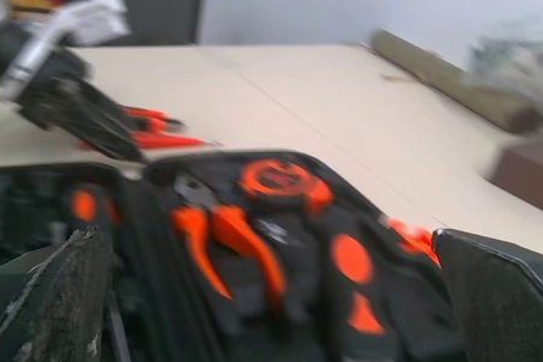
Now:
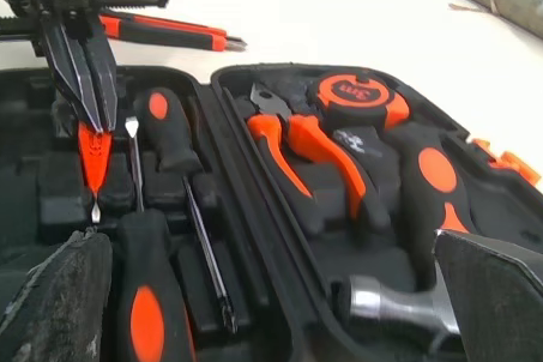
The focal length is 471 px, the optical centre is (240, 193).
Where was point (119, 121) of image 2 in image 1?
[43, 224]
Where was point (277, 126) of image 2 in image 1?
[201, 220]
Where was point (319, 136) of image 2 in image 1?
[241, 227]
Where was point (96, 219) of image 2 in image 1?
hidden
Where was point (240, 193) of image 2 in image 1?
[158, 297]
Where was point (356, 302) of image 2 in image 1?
out of view
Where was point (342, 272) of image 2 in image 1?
out of view
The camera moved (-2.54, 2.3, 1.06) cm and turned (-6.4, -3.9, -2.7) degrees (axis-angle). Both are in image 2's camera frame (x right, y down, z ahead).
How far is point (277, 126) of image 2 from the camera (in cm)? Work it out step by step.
Match in image 1: (201, 220)
Lens distortion: small
Without the rotation = (201, 220) rotated by (6.4, 3.9, 2.7) degrees = (233, 166)
Disparity in x = 233 − 277 = -44 px
Pixels from centre = 233 − 240 = -7 px
Depth = (focal length × move right − pixels from centre × move ahead) / disparity = (471 × (-2.54) − (-7) × 1.06) / (-44) = (-1196.34 − (-7.42)) / (-44) = -1188.92 / (-44) = 27.0 cm
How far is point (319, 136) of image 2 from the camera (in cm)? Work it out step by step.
Match in image 1: (241, 227)
Lens distortion: small
Without the rotation = (241, 227) rotated by (6.4, 3.9, 2.7) degrees = (273, 175)
Disparity in x = 273 − 319 = -46 px
Pixels from centre = 273 − 240 = 33 px
Depth = (focal length × move right − pixels from centre × move ahead) / disparity = (471 × (-2.54) − 33 × 1.06) / (-46) = (-1196.34 − 34.98) / (-46) = -1231.32 / (-46) = 26.8 cm
